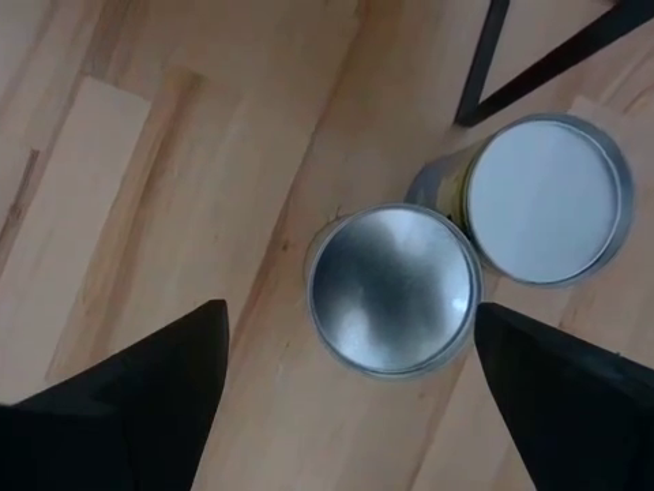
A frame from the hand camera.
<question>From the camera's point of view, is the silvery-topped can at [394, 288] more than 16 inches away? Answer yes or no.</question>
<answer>no</answer>
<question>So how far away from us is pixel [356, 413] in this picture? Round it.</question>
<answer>11 inches</answer>
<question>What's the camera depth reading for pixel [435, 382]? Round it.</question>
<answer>11 inches</answer>
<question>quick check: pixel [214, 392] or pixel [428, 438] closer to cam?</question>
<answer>pixel [214, 392]</answer>
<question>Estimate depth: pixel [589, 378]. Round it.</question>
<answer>3 inches</answer>
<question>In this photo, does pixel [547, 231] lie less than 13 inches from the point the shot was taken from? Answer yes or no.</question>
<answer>yes</answer>
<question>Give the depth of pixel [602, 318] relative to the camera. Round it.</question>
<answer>11 inches</answer>
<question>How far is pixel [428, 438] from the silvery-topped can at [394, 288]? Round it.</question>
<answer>6 inches</answer>
